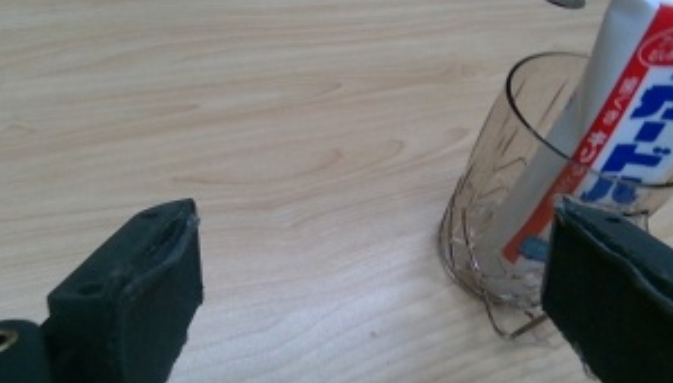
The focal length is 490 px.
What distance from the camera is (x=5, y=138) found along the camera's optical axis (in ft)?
0.872

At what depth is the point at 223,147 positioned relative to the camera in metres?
0.287

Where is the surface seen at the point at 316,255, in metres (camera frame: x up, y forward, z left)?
(-0.033, 0.248, 0.010)

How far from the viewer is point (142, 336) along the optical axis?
70 mm

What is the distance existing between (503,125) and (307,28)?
0.233m

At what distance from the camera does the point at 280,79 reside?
1.097ft

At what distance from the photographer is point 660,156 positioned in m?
0.168

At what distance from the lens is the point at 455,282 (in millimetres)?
250

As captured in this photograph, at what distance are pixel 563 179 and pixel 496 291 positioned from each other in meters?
0.079

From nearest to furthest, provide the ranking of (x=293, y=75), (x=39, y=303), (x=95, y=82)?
(x=39, y=303)
(x=95, y=82)
(x=293, y=75)

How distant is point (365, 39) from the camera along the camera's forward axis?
38.3 cm

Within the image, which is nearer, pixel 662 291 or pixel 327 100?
pixel 662 291

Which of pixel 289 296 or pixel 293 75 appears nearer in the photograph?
pixel 289 296

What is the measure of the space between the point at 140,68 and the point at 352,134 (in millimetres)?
146

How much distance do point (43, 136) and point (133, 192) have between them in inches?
2.65

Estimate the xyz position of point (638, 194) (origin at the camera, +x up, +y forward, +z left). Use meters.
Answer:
(-0.001, 0.171, -0.105)

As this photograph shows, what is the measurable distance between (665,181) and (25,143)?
303 millimetres

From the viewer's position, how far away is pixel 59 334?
0.064 meters

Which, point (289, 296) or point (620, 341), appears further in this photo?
point (289, 296)

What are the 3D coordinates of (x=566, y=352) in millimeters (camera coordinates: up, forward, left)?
(-78, 234, -110)

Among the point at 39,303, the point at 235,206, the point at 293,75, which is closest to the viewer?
the point at 39,303

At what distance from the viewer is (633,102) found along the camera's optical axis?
6.16 inches

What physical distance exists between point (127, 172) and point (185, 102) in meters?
0.065
